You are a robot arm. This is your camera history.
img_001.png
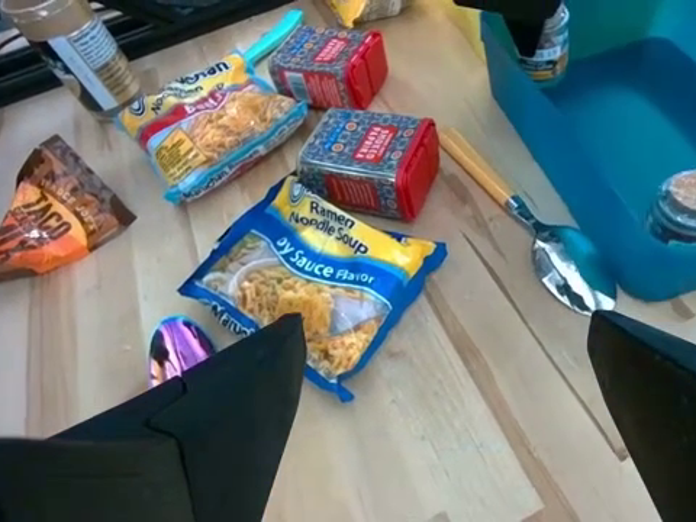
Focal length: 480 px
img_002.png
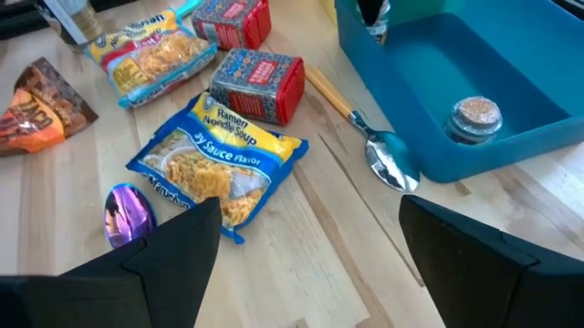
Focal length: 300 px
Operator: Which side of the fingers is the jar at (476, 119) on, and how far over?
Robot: 0.132m to the right.
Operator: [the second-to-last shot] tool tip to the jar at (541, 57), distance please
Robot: Approximately 0.314m.
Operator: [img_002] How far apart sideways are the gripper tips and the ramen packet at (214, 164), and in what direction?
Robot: 0.077m to the left.
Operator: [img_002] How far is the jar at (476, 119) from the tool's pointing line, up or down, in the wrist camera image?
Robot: 0.007m up.
